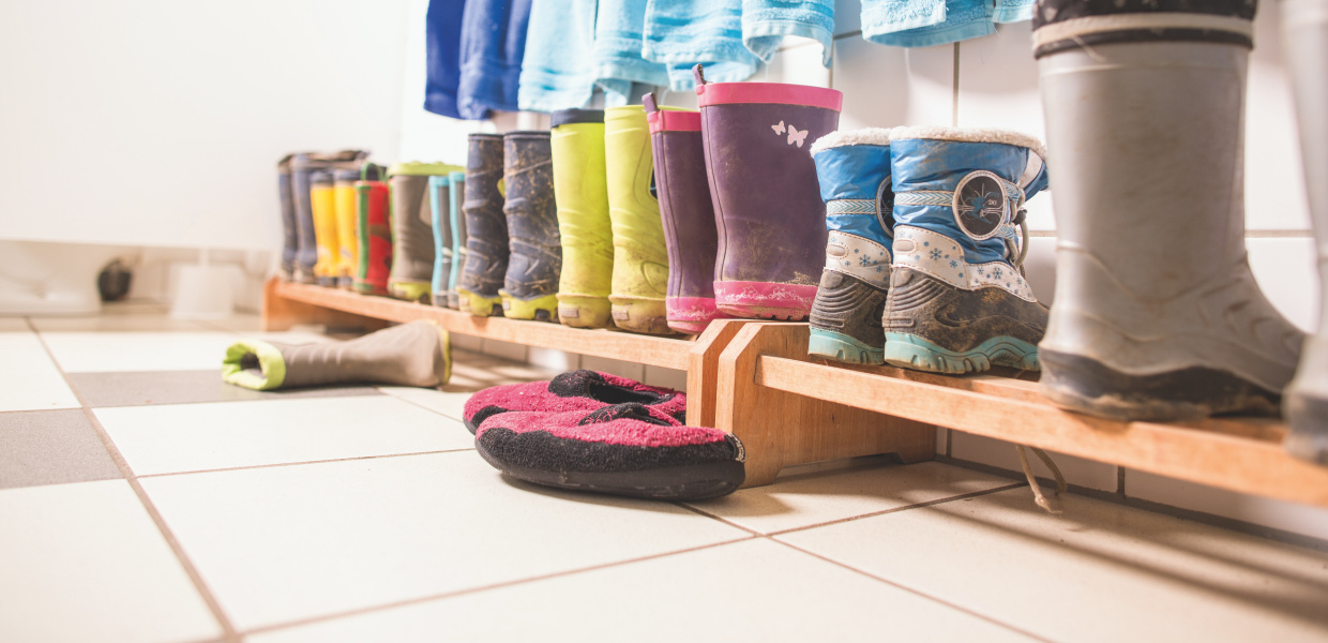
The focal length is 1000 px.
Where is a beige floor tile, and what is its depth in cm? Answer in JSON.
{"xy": [397, 532], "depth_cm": 60.6}
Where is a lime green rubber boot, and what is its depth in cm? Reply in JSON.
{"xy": [634, 225], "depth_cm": 90.8}
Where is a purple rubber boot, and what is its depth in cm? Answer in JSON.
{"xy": [765, 193], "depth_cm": 78.0}
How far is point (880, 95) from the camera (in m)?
0.90
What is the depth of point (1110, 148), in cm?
51.8
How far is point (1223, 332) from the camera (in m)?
0.51
